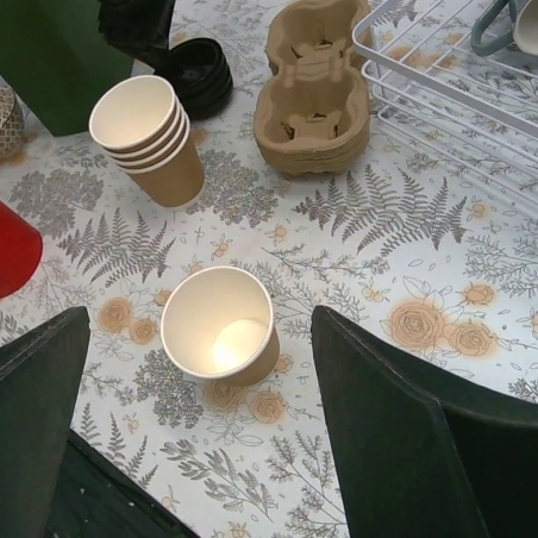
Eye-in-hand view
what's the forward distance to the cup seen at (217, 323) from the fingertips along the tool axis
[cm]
14.9 cm
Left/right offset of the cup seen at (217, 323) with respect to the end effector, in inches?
0.5 in to the right
